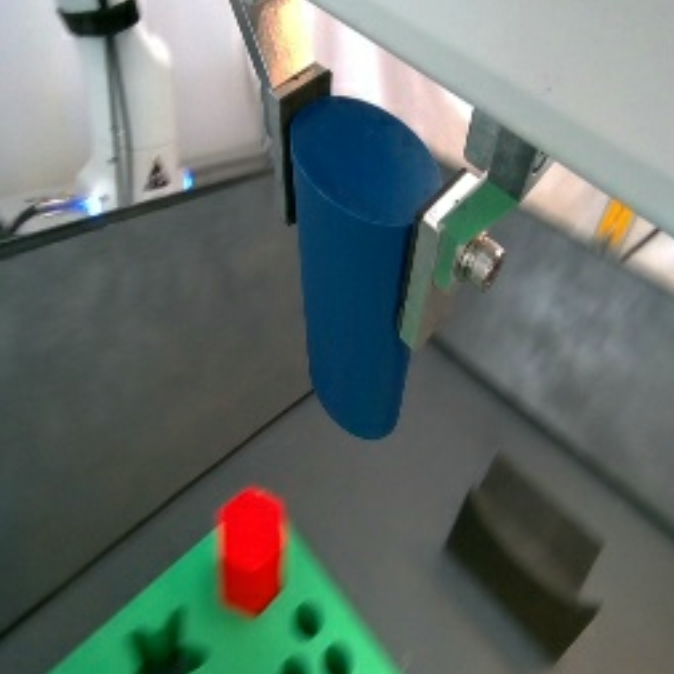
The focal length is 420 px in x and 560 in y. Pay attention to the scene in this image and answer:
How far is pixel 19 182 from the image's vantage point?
72.1 cm

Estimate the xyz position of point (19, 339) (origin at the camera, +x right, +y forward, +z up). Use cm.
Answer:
(-26.2, 33.7, -0.2)

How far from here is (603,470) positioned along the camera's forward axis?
20.70 inches

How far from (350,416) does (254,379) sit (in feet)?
1.06

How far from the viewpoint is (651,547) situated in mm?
476

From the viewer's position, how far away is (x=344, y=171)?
0.12m

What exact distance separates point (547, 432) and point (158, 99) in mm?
613

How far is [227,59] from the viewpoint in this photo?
973mm

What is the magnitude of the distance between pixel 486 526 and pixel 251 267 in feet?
1.06

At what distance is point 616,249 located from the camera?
621 millimetres

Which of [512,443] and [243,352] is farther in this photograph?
[512,443]

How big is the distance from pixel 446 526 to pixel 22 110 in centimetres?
81.7

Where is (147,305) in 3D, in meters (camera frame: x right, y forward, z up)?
(-0.187, 0.408, 0.024)

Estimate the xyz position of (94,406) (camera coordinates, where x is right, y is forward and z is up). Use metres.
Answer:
(-0.218, 0.368, -0.047)

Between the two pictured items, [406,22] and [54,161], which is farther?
[54,161]

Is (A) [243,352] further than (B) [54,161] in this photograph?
No

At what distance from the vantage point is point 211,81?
3.152 feet

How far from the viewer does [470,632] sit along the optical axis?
1.251ft

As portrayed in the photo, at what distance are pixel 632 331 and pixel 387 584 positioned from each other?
1.361 feet

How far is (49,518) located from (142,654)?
12.3 centimetres

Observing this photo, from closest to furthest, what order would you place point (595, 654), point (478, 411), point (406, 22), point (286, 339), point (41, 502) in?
point (406, 22), point (41, 502), point (595, 654), point (286, 339), point (478, 411)

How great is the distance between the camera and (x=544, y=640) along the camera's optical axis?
378mm

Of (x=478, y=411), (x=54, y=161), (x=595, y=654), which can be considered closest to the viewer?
(x=595, y=654)
